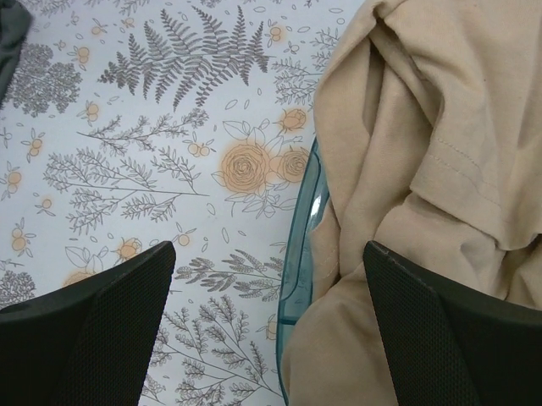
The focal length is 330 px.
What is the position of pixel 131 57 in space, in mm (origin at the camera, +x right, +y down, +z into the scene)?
(-128, -137, 302)

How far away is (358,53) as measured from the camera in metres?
0.159

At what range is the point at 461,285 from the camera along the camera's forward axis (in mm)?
94

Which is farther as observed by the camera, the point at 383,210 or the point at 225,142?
the point at 225,142

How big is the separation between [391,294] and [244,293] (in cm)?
15.8

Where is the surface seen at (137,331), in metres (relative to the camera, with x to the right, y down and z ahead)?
(-0.044, 0.041, 0.109)

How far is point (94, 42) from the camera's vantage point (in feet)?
1.015

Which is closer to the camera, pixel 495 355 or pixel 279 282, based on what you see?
pixel 495 355

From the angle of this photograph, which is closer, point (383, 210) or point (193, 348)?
point (383, 210)

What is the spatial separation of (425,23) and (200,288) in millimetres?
224

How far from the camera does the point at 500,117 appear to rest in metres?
0.163

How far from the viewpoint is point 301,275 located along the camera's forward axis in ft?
0.566

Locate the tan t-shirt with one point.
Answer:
(423, 152)

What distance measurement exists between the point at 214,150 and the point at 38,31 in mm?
221

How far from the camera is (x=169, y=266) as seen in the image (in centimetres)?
14.3

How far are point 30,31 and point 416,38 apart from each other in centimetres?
36.0

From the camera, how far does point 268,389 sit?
24.3cm

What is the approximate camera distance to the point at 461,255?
14.2 cm
